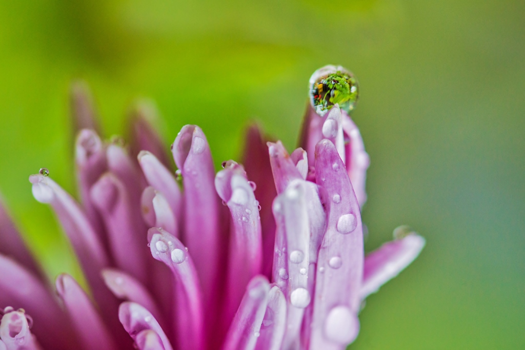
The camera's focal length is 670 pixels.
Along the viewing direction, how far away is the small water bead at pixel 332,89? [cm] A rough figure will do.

4 centimetres.

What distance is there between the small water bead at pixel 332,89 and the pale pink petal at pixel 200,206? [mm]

About 10 millimetres apart.

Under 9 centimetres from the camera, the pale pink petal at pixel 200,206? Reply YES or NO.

YES

